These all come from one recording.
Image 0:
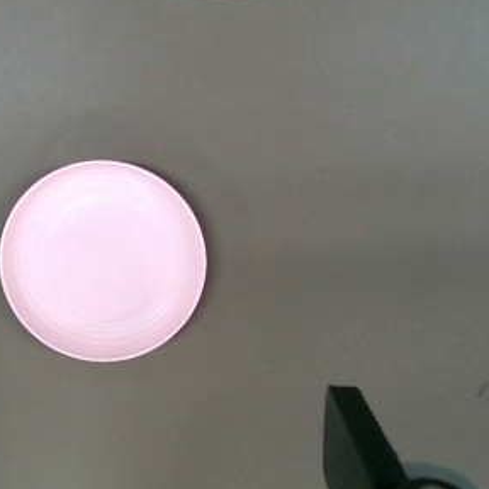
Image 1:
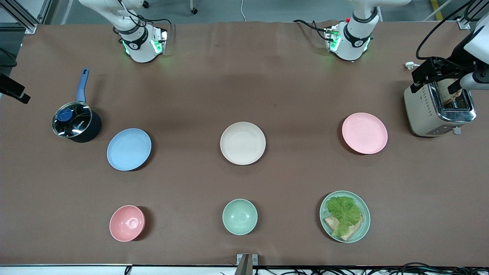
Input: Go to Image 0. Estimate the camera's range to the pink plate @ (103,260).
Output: 655 millimeters, roughly.
